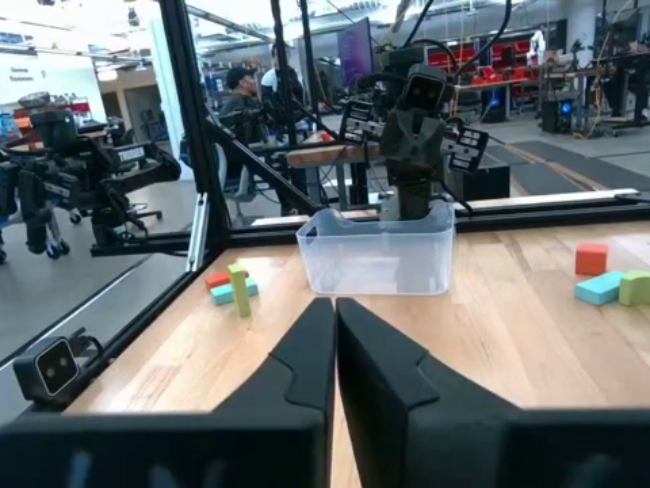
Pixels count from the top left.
Operator: Need depth of the spot at pixel (615, 326) from the camera.
A. 94.2cm B. 43.6cm
Robot: B
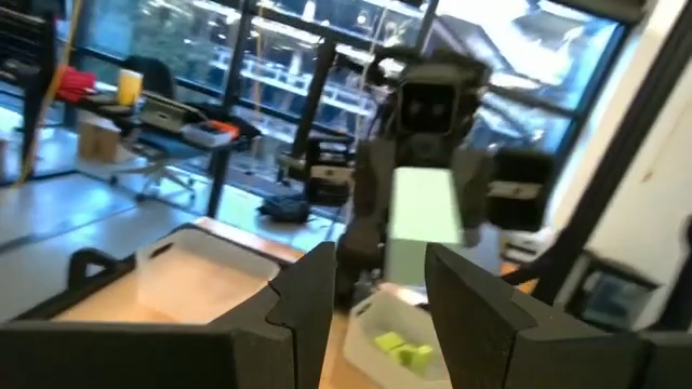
Operator: Need depth of the spot at pixel (238, 183) from the camera.
A. 334.5cm B. 1597.9cm C. 731.1cm
Robot: A
